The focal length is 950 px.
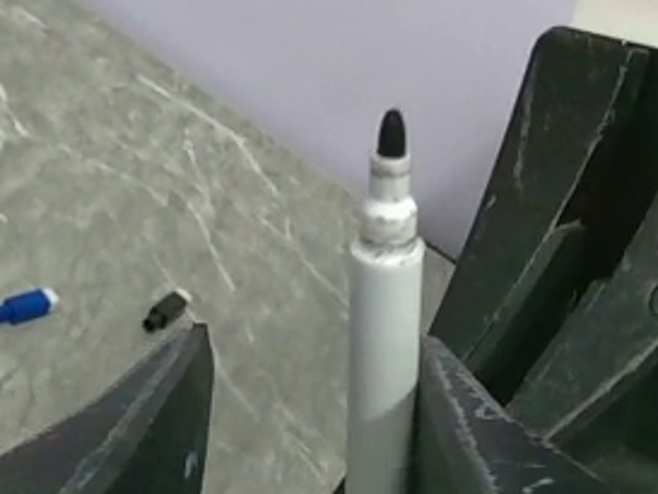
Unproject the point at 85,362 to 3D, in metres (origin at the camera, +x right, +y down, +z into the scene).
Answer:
(-0.137, 0.065, 0.536)

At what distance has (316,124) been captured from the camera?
83.6cm

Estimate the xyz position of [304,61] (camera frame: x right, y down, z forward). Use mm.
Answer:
(-20, -159, 811)

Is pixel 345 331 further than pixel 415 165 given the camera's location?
No

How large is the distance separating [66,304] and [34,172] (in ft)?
0.377

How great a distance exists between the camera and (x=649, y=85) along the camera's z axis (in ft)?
0.572

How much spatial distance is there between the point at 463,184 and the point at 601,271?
2.134 ft

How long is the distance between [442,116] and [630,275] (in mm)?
648

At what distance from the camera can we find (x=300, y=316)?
25.73 inches

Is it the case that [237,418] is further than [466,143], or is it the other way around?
[466,143]

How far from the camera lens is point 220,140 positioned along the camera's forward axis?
0.758 meters

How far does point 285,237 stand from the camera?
708mm

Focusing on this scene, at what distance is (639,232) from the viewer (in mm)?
160

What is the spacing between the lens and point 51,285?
0.565 metres

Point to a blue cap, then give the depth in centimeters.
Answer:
[20, 304], 53.0 centimeters

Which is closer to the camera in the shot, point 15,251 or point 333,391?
point 15,251

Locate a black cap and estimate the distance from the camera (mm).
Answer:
(165, 309), 582 mm

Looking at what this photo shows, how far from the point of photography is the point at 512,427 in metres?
0.101
